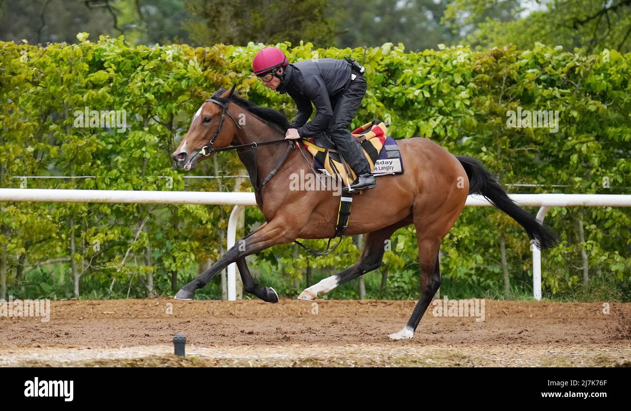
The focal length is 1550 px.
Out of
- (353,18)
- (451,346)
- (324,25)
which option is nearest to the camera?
(451,346)

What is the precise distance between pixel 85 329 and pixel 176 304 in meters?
2.29

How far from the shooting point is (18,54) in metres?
17.0

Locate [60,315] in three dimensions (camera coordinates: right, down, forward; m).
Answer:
(-2.56, 1.10, 15.57)

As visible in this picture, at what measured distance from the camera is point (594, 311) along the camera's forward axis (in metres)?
16.5

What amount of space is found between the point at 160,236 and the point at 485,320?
4200 millimetres

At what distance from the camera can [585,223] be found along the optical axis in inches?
734

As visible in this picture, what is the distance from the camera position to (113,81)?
17578 mm

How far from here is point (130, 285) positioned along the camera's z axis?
58.3 feet

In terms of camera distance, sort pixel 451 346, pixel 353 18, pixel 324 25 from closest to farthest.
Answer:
pixel 451 346
pixel 324 25
pixel 353 18

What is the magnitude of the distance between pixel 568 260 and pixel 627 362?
27.4 ft

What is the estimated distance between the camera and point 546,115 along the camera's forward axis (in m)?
18.1

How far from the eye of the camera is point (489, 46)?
43.3 m

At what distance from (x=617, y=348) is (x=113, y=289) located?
26.0 feet

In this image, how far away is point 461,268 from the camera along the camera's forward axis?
1942 cm

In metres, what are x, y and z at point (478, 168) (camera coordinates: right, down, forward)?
(1.56, -0.36, 14.84)

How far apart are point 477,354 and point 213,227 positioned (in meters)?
7.69

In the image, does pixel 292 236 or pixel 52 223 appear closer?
pixel 292 236

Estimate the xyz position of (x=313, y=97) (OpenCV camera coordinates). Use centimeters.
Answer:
(-2, -88, 1269)

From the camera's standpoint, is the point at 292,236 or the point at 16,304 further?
the point at 16,304

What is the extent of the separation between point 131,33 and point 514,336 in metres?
50.1

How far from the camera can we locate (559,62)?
1831cm
